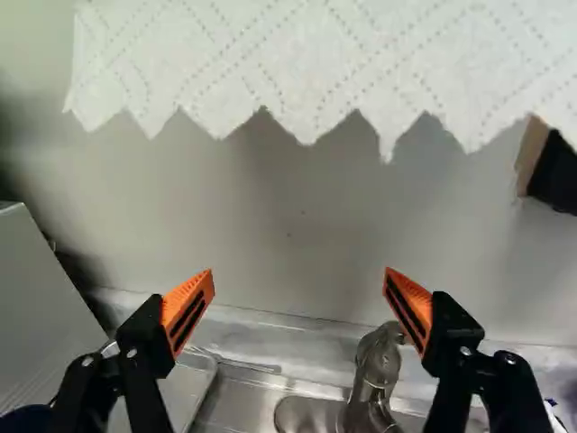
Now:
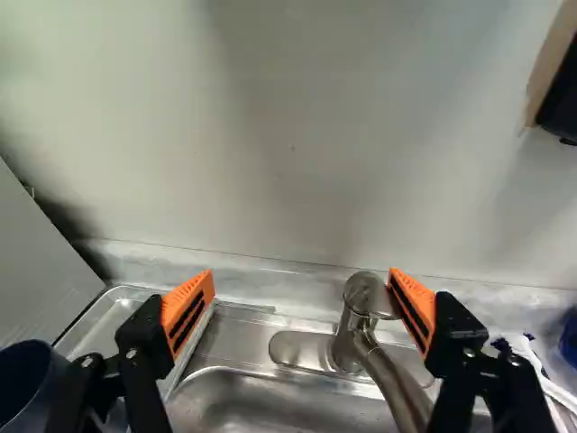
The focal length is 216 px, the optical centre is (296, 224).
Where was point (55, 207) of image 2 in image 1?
[73, 258]
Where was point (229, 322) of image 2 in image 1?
[232, 384]
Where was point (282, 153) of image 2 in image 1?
[293, 216]
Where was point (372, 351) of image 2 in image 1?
[388, 428]
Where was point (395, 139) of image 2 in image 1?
[398, 207]
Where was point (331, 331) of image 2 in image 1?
[341, 397]
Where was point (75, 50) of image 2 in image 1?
[115, 127]
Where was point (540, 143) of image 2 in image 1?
[534, 211]
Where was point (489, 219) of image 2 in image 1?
[496, 279]
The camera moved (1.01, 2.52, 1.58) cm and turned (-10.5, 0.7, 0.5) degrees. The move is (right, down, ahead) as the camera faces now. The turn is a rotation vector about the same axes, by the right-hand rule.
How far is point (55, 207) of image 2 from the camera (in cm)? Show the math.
In image 1: (73, 258)
Lens distortion: too large to triangulate
Estimated depth ≈ 41.4 cm
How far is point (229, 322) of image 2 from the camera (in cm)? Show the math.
In image 1: (232, 384)
Lens distortion: small
Without the rotation = (232, 384) rotated by (10.5, -0.7, -0.5) degrees = (237, 330)
Parallax in x = 237 − 229 = 8 px, too small to triangulate
Estimated depth ≈ 40.1 cm
